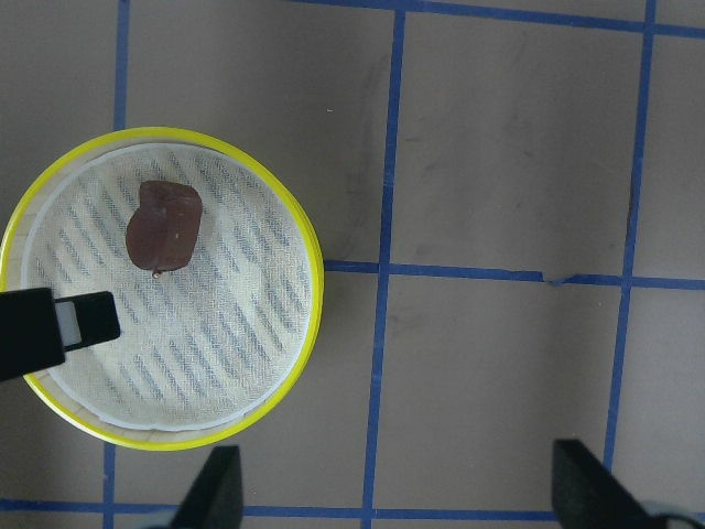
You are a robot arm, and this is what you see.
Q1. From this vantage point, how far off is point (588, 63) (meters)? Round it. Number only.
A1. 0.47

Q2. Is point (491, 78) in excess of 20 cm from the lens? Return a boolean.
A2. True

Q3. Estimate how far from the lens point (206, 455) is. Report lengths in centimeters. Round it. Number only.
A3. 48

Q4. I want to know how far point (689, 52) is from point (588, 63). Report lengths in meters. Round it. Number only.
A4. 0.10

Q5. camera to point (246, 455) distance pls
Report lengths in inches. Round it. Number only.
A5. 19

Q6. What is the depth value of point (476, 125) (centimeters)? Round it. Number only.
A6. 47

